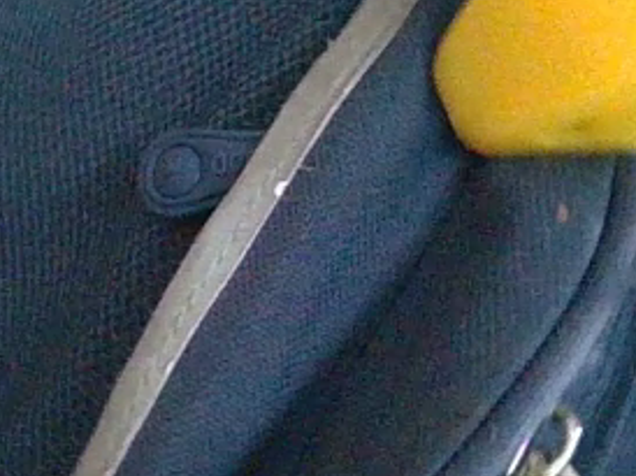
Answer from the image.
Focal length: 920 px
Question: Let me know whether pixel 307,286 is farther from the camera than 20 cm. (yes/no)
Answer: No

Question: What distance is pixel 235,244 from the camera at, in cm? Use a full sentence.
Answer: Along the camera's viewing axis, pixel 235,244 is 11.7 cm out.

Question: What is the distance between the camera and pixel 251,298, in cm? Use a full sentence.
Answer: Pixel 251,298 appears at a camera distance of 11.3 cm.

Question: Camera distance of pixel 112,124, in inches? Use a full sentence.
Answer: The range from the camera to pixel 112,124 is 6.0 in.

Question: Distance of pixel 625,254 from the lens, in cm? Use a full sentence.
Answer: Seen from the camera, pixel 625,254 lies at a depth of 10.7 cm.

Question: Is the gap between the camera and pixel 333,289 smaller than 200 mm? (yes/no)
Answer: Yes

